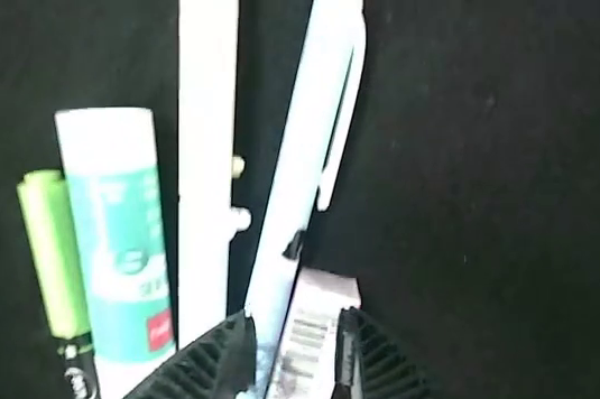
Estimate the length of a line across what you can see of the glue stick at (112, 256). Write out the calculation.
Real size: about 2.0 cm
Edges: (80, 261), (164, 250)
Size in pixels = sqrt((164 - 80)^2 + (261 - 250)^2) = 85 px
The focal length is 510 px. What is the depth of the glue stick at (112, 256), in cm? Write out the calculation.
Distance = focal length * real size / size in pixels = 510 * 2.0 / 85 = 12.0 cm
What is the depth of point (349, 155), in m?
0.127
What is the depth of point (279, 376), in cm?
13.2
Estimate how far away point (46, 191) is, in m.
0.123
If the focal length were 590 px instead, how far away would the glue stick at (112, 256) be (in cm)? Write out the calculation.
Distance = focal length * real size / size in pixels = 590 * 2.0 / 85 = 13.9 cm
